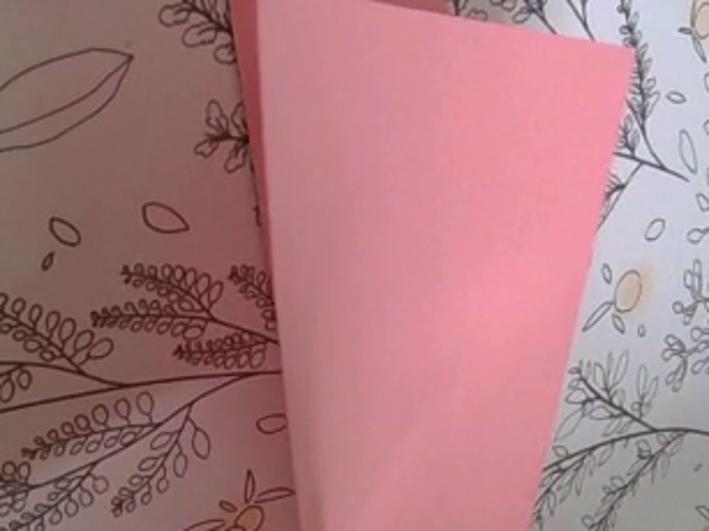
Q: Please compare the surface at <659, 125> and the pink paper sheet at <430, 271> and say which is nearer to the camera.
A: the pink paper sheet at <430, 271>
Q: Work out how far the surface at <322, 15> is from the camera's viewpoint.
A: 0.12 m
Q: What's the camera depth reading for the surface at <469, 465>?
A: 0.15 m
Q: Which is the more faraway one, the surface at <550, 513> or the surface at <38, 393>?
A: the surface at <550, 513>
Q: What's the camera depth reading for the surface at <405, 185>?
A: 0.13 m
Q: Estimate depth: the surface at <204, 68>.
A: 0.11 m
